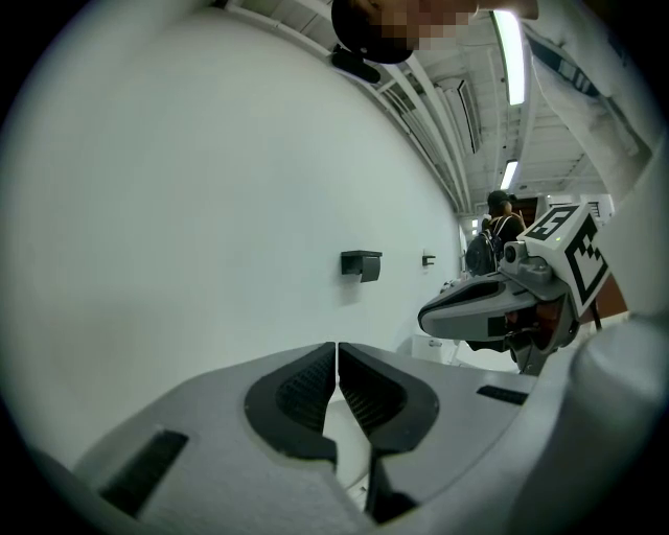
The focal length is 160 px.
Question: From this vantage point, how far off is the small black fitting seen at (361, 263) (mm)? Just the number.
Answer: 620

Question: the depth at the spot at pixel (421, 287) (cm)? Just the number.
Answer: 140.3

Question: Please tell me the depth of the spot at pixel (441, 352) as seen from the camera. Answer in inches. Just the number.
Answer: 30.1

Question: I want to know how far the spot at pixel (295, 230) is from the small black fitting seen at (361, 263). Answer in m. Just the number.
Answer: 0.282

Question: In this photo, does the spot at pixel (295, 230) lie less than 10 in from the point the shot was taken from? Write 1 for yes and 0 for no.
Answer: 0

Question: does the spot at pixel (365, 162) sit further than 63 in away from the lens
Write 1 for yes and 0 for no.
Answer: 0

